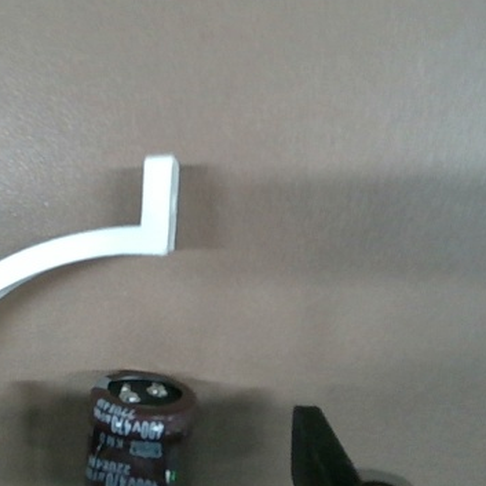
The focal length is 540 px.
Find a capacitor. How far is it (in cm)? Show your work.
Position in the image: (143, 409)
Edges: (86, 462), (177, 470)
Apparent span = sqrt((177 - 86)^2 + (470 - 462)^2) = 91 px
Real span: about 2.4 cm
Depth = focal length * real span / apparent span = 540 * 2.4 / 91 = 14.2 cm
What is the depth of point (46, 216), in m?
0.162
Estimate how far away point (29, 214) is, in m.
0.162
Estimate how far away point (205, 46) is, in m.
0.155
